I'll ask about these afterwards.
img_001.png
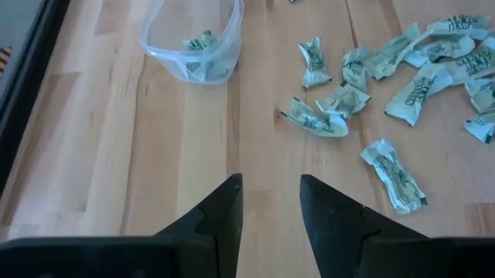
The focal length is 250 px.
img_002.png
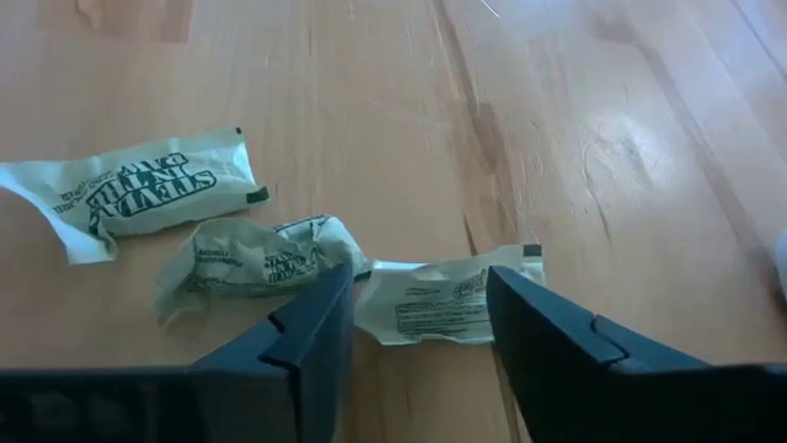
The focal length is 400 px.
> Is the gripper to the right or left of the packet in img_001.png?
Left
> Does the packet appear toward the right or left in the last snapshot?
Left
